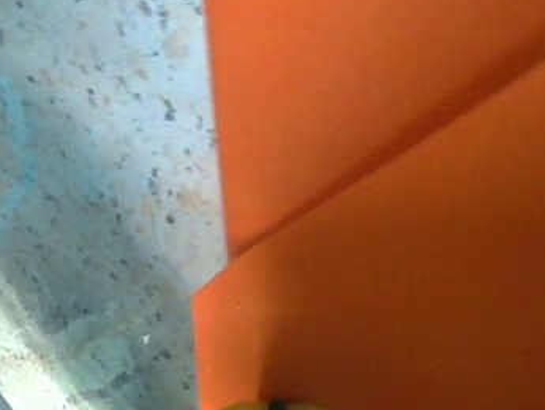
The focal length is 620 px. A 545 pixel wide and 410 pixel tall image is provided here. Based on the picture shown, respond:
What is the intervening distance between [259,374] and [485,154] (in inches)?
2.18

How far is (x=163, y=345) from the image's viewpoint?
0.435ft

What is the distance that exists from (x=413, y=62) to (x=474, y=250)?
2.1 centimetres

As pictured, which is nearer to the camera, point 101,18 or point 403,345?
point 403,345

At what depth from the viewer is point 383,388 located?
0.082m

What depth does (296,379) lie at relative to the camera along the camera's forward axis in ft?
0.308

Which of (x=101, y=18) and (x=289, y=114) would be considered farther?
(x=101, y=18)

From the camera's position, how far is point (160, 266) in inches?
4.73

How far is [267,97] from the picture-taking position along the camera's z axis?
0.080 m

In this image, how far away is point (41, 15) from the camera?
116mm

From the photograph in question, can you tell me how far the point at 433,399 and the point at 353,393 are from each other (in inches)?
0.51

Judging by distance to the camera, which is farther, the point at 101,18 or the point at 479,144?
the point at 101,18

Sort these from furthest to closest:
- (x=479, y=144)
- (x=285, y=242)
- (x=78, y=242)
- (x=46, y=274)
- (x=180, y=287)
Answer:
(x=46, y=274)
(x=78, y=242)
(x=180, y=287)
(x=285, y=242)
(x=479, y=144)

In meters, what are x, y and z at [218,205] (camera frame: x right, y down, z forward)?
(-0.009, 0.000, 0.098)

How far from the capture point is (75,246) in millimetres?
148

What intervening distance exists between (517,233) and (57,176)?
10.6 cm

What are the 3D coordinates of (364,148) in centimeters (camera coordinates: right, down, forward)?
(1.1, -0.7, 7.3)

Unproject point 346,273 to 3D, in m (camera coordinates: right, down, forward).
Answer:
(0.010, 0.009, 0.080)

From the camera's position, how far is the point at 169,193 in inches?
4.24

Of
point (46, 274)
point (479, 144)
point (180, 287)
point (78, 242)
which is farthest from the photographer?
point (46, 274)

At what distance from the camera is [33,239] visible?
167 mm

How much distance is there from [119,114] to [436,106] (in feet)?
0.210

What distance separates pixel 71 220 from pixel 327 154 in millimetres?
85
